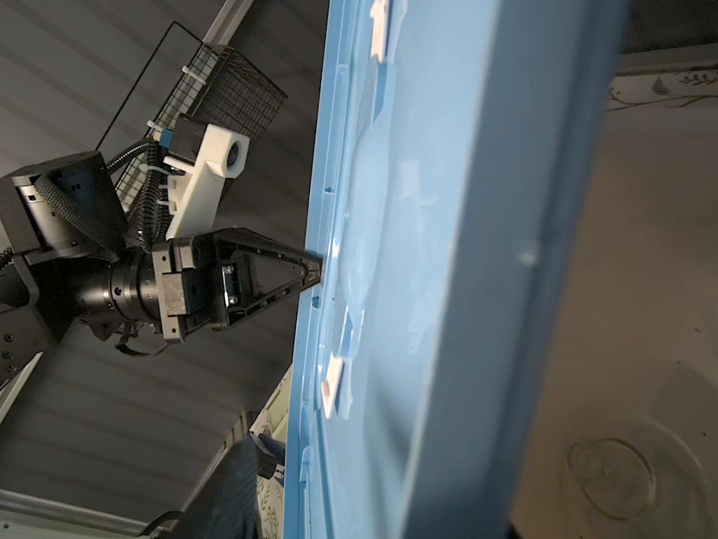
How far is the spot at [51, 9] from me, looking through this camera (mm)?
484 mm
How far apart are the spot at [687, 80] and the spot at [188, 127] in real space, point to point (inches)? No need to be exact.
17 in
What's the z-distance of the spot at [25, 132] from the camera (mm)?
517 mm
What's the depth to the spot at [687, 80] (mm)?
371 mm
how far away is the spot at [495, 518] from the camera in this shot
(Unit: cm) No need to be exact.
5 cm
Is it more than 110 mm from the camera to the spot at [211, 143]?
yep
